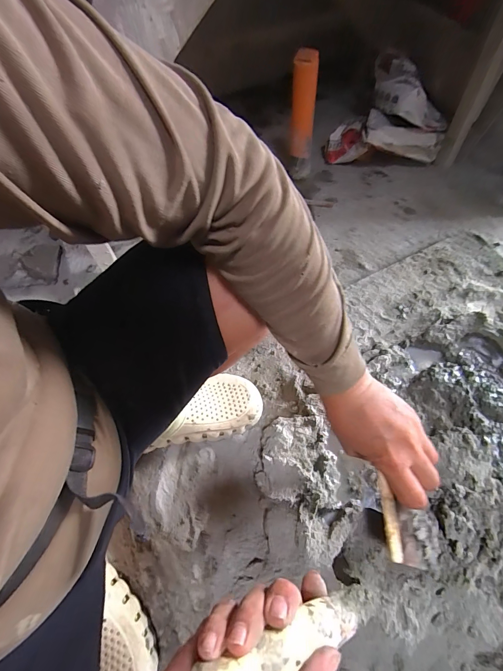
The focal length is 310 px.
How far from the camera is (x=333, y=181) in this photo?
95.9cm

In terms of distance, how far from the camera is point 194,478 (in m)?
0.549

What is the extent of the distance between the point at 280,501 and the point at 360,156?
0.981m

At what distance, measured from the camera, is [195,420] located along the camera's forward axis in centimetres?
52.2

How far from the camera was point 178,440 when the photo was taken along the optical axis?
1.755 ft

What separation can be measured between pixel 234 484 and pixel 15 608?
34.1 cm

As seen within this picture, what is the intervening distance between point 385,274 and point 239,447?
1.734 ft

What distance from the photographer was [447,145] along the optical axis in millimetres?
905

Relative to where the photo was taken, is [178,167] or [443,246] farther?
[443,246]

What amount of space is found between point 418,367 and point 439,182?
0.654 meters

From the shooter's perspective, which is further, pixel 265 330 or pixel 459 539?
pixel 459 539

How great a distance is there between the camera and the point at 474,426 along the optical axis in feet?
1.684

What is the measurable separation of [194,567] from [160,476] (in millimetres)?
147

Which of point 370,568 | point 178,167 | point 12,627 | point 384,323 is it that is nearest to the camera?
point 178,167

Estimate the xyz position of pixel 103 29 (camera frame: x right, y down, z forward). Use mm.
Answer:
(-65, -135, 138)

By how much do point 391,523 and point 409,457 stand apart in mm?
63

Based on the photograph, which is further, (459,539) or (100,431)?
(459,539)

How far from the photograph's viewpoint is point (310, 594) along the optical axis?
9.36 inches

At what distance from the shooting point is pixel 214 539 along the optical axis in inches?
19.78

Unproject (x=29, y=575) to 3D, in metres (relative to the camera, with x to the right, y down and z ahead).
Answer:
(-0.167, 0.180, 0.236)

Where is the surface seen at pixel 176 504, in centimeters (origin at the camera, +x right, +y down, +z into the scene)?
(-12.7, 28.3, 52.9)

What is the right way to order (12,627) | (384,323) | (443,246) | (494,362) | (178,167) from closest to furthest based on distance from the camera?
(178,167), (12,627), (494,362), (384,323), (443,246)

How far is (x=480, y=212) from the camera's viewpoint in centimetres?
87.7
